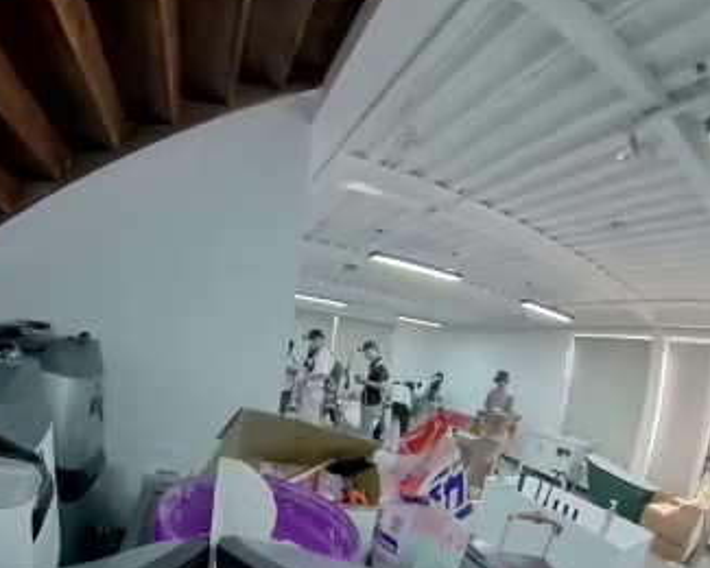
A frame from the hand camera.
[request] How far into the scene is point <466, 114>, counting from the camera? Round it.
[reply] It's roughly 79 inches from the lens.
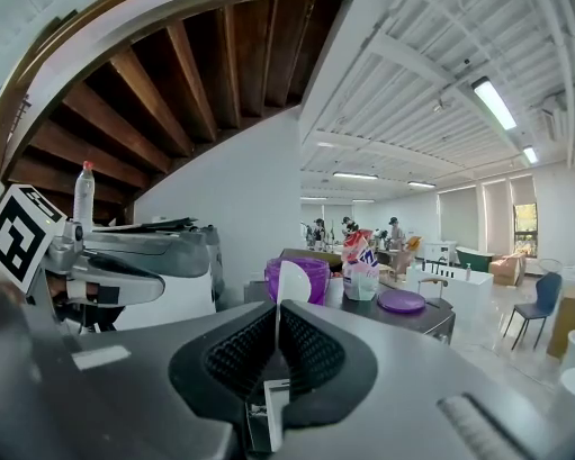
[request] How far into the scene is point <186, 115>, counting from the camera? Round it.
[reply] It's roughly 38 inches from the lens.
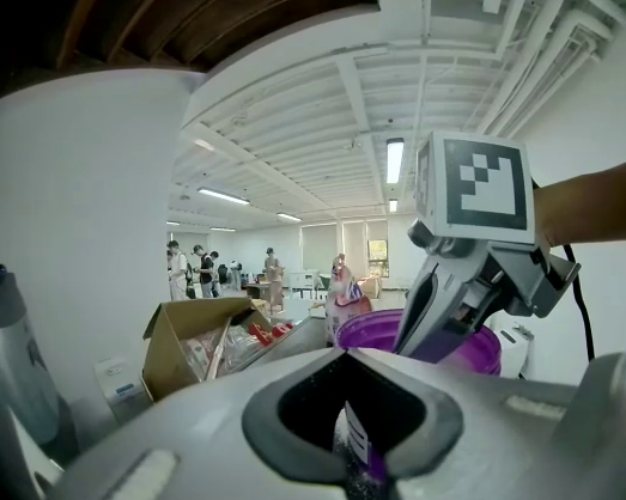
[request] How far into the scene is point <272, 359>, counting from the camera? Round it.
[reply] It's roughly 16 inches from the lens.
